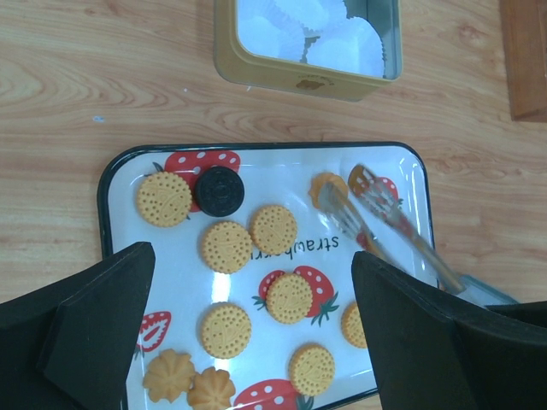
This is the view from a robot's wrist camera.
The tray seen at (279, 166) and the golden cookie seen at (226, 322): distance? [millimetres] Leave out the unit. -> 157
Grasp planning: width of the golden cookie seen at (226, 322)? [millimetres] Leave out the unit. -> 46
